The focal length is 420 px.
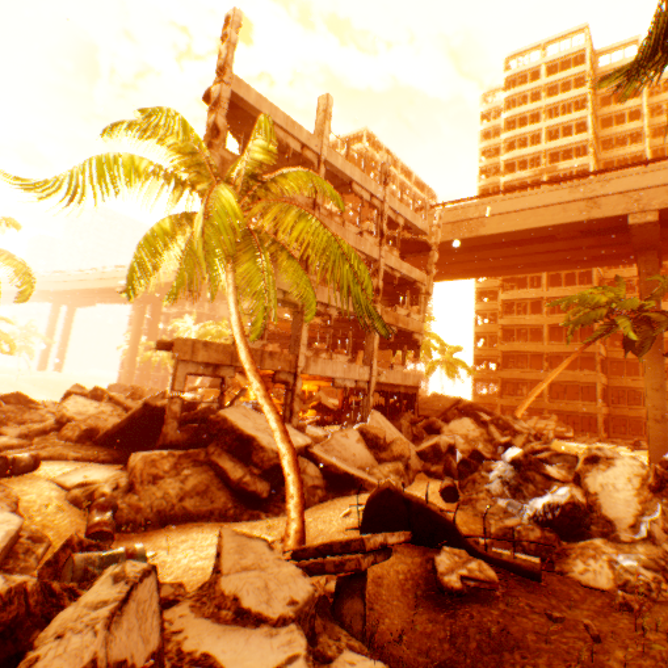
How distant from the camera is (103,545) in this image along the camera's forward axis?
6839 mm

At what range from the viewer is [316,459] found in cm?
1239

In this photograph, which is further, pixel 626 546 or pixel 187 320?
pixel 187 320

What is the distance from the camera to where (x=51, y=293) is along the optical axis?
82.1m

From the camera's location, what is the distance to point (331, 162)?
18.0 meters

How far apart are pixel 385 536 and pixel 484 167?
6042 centimetres

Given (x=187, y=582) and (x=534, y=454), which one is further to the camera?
(x=534, y=454)

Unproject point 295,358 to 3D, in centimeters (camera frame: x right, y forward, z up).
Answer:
(-140, 1640, -87)

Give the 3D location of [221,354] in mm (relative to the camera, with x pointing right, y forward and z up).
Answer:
(-3557, 13840, -593)

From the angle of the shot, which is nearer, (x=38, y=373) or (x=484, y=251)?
(x=484, y=251)

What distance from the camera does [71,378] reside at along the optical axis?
7914 cm

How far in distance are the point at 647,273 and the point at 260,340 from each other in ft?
92.1

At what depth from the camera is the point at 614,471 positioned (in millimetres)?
11431

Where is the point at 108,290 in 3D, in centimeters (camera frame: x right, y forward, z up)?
(-3770, 7320, 774)

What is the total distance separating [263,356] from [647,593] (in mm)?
11797

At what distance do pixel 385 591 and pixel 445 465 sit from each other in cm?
888

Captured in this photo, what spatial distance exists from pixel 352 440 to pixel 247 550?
9.72 metres

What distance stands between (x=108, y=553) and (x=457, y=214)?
109 feet

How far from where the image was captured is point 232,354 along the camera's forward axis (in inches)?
558

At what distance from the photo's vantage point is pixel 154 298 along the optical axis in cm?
7315

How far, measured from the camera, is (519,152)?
160 feet

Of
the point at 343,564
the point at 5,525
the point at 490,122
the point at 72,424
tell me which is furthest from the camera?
the point at 490,122

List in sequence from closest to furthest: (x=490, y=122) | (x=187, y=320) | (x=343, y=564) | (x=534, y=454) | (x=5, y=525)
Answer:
(x=343, y=564), (x=5, y=525), (x=534, y=454), (x=490, y=122), (x=187, y=320)
